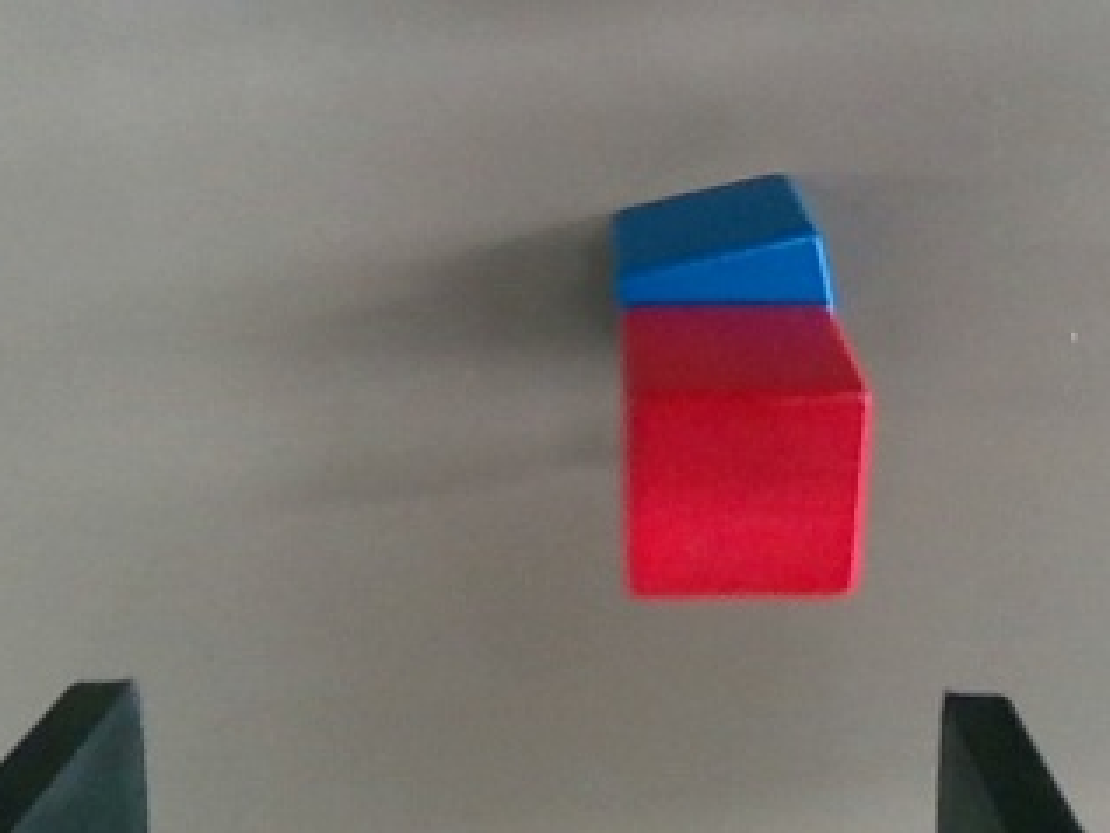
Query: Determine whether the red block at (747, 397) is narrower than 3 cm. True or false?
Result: False.
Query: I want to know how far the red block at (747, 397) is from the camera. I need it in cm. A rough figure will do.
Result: About 28 cm.
